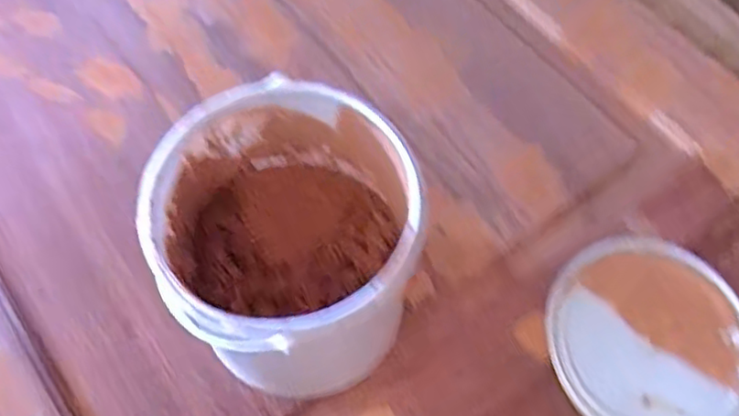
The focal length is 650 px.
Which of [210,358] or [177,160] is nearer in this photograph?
[177,160]

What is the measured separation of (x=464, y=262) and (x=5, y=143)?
1.586 ft

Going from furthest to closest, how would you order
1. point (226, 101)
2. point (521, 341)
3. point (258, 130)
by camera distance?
1. point (521, 341)
2. point (258, 130)
3. point (226, 101)

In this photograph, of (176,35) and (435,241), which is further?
(176,35)

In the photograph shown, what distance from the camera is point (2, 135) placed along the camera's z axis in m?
0.672

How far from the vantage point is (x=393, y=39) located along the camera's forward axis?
77.9cm

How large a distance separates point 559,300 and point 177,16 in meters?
0.543

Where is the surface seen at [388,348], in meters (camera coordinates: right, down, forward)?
(0.016, 0.120, 0.557)

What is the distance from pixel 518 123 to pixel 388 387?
339mm

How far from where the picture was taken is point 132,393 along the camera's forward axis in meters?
0.554

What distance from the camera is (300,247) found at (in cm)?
51.1

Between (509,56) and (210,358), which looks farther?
(509,56)

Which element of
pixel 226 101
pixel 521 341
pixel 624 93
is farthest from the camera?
pixel 624 93

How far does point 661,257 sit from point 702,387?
0.113m

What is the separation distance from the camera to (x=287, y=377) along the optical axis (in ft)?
1.806

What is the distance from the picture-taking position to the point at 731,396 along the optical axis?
0.545 m

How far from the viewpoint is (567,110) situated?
715mm

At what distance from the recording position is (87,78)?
2.331ft

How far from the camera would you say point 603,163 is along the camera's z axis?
67.3cm

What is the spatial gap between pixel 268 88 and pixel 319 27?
351 millimetres

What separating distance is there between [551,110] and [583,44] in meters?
0.091

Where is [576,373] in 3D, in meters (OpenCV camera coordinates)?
(0.173, 0.138, 0.546)

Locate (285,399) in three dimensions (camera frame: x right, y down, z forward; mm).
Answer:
(-71, 160, 544)
